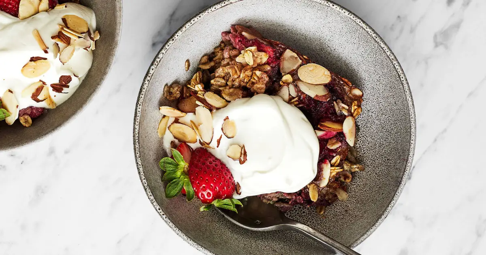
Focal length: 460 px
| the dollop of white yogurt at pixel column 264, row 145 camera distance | 250 mm |
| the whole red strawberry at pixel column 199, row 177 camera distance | 245 mm |
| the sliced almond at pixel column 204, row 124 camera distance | 256 mm |
